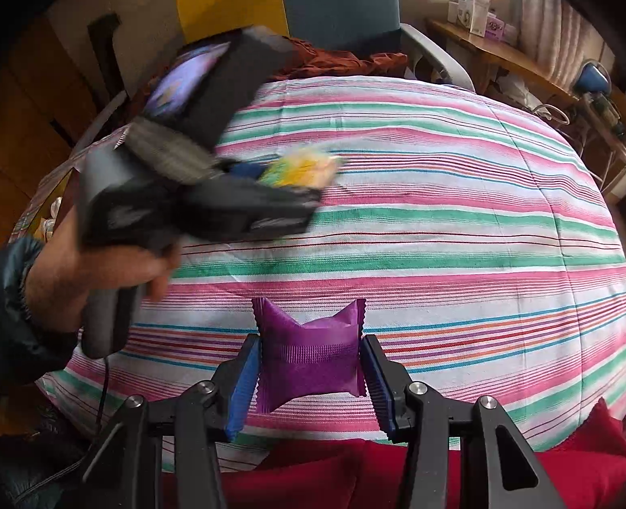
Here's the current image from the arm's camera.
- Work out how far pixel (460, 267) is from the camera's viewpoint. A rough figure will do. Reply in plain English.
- Maybe 178 mm.
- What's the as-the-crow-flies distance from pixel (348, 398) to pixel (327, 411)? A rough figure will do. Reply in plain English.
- Around 17 mm, point to point.
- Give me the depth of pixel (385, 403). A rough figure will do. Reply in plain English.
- 70 mm.
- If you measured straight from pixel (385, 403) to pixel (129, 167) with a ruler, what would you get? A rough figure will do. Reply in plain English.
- My estimate is 130 mm.
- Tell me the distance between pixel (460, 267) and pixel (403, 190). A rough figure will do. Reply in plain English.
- That's roughly 87 mm.
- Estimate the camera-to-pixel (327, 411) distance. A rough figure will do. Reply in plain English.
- Maybe 143 mm.
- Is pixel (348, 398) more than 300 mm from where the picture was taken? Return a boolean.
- false
